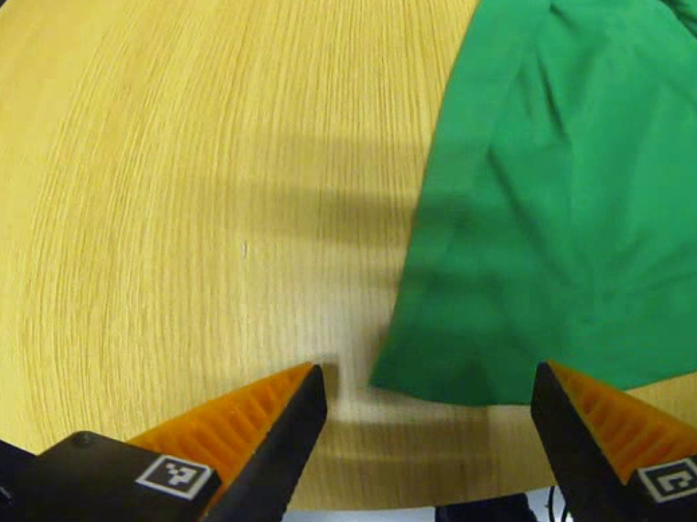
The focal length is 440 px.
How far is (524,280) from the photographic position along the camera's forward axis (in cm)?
16.8

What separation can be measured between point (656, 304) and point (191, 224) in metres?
0.217

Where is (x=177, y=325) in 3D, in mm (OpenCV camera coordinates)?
(-75, 33, 175)

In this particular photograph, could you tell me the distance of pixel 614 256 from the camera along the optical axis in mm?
164

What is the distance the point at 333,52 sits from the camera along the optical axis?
206 mm

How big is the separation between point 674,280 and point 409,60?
0.617 feet

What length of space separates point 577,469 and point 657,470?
3.5cm

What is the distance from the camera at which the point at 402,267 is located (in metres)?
0.176

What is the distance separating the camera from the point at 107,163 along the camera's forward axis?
0.196 m

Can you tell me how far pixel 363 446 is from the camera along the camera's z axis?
0.160 metres

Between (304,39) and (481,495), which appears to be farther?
(304,39)

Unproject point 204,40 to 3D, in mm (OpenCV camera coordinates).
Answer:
(-93, -141, 214)

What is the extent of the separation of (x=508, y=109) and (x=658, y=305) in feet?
0.438

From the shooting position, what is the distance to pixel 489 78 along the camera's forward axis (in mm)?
193

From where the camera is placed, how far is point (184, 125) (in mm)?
199

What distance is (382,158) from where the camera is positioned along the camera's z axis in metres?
0.189

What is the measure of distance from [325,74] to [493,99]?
89 mm

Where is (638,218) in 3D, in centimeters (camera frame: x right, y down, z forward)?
(13.5, -1.9, 16.7)

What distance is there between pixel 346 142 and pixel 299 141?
0.073 feet

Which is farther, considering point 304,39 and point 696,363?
point 304,39
